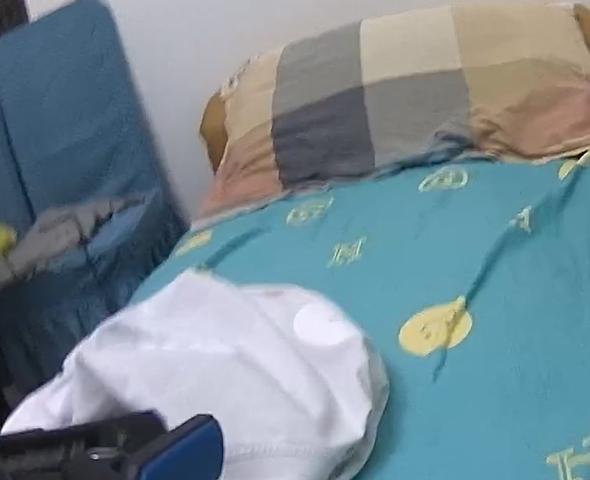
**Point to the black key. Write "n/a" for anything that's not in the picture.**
n/a

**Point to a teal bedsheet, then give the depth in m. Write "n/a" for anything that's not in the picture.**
(519,282), 0.50 metres

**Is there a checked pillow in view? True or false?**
true

